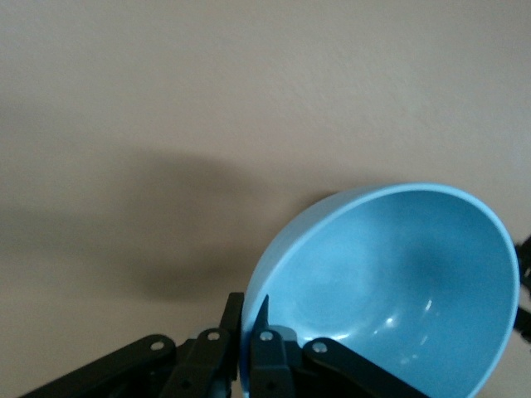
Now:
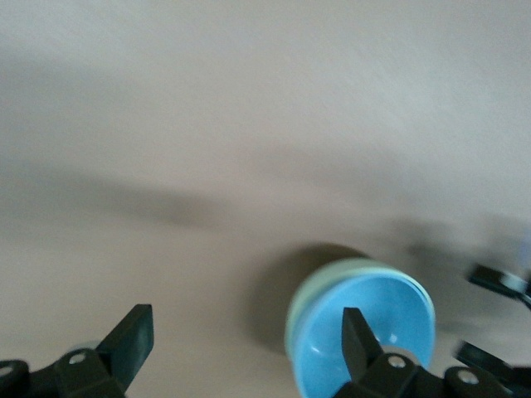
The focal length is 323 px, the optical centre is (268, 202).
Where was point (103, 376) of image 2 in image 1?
on the gripper
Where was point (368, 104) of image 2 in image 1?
[377, 51]
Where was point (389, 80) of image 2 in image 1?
[394, 27]
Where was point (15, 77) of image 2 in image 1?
[18, 18]
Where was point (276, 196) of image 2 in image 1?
[295, 147]
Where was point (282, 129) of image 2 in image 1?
[299, 77]
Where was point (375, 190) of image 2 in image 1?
[385, 137]
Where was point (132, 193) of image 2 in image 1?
[150, 149]
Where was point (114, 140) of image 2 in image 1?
[130, 90]
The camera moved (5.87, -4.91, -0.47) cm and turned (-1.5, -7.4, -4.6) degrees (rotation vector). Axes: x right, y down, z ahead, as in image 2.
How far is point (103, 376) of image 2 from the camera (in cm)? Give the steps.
Match in image 1: it moves with the camera, so can't triangulate
Estimated depth ≈ 9.2 cm
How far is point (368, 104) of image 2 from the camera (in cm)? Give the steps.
Match in image 1: (377, 51)
Lens distortion: small
With the camera's turn undone = (377, 51) rotated by (1.5, 7.4, 4.6) degrees = (441, 43)
Shift in x = 441 - 368 = 73 px
Pixels from centre = 441 - 268 = 173 px
Depth = (focal length * move right - pixels from centre * move ahead) / shift = (323 * 5.87 - 173 * (-0.47)) / 73 = (1896.01 - (-81.31)) / 73 = 1977.32 / 73 = 27.1 cm
